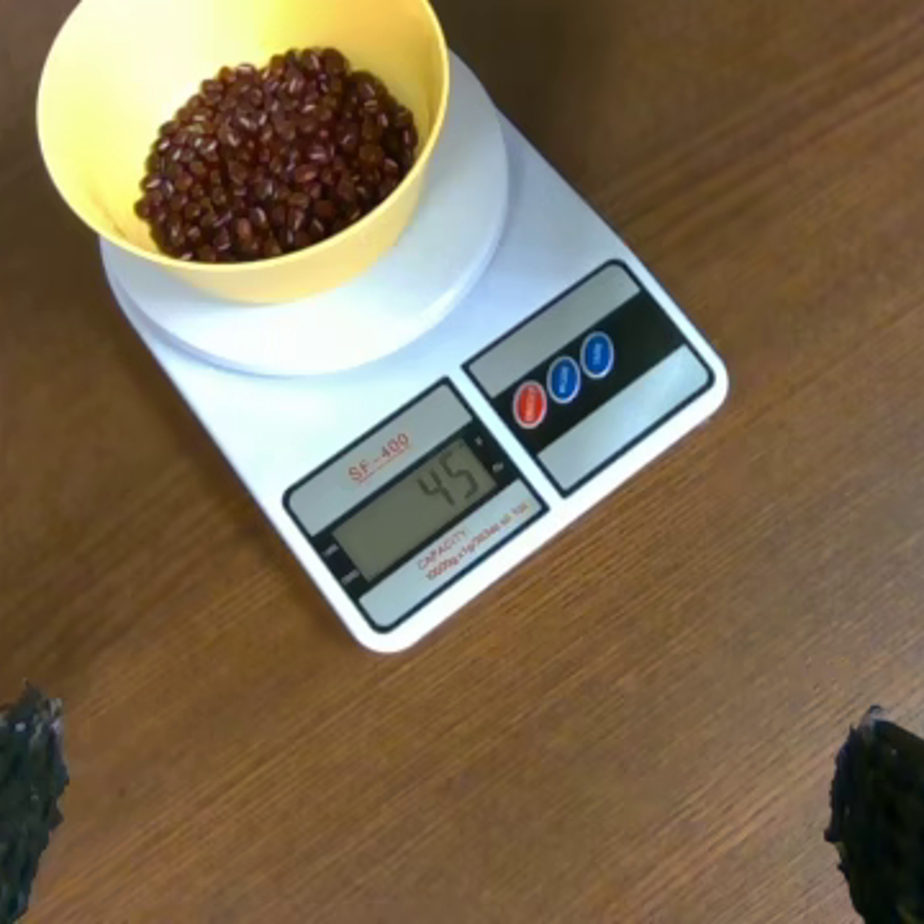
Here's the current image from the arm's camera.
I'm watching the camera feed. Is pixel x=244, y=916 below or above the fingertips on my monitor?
In the picture, pixel x=244, y=916 is below the fingertips.
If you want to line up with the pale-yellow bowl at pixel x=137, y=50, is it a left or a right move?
The answer is left.
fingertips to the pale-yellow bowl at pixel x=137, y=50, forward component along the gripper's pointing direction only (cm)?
Around 22.4 cm forward.
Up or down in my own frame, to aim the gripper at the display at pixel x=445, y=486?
For pointing at the display at pixel x=445, y=486, the required vertical shift in the tool frame is down.
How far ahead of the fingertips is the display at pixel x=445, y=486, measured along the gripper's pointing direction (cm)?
17.0 cm more.
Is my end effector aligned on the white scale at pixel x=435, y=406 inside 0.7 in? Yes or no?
No
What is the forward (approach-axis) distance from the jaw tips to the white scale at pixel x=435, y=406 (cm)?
Roughly 18.5 cm ahead of the tips.
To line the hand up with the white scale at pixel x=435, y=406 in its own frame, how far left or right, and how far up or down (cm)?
The gripper should go 0.8 cm left and 3.2 cm down.
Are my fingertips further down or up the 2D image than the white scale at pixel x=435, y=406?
The fingertips are further down in the 2D image.
